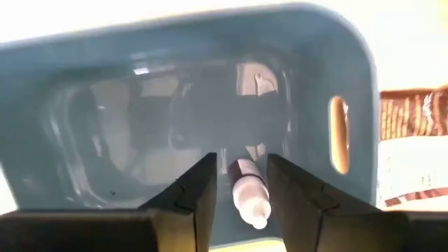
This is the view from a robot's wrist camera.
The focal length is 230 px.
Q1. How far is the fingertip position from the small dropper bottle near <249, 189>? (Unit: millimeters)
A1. ~12 mm.

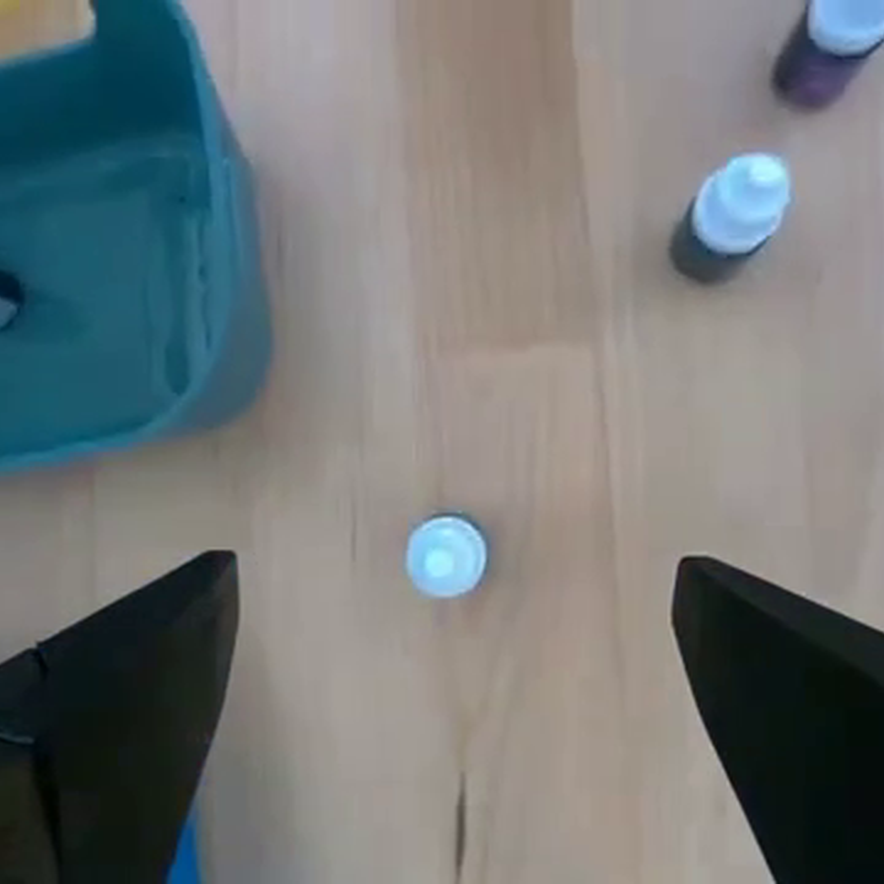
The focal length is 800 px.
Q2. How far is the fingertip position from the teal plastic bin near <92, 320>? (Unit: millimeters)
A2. ~159 mm.

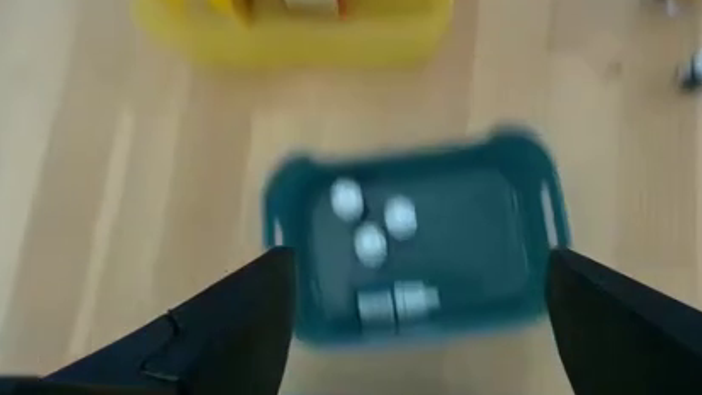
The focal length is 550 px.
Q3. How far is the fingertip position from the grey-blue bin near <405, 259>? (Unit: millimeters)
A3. ~228 mm.

